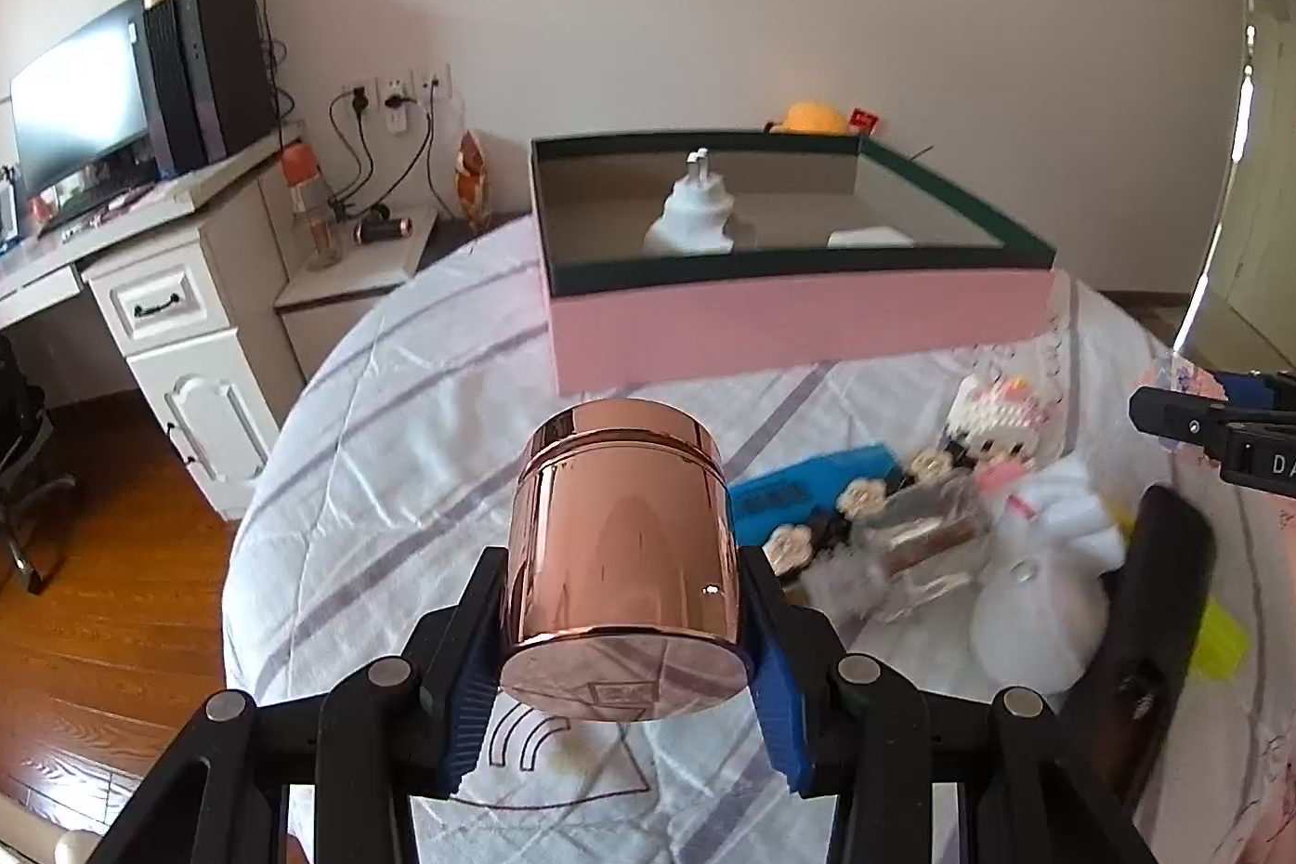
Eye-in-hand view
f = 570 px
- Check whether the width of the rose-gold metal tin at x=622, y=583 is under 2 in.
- Yes.
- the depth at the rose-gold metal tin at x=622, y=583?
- 8.5 cm from the camera.
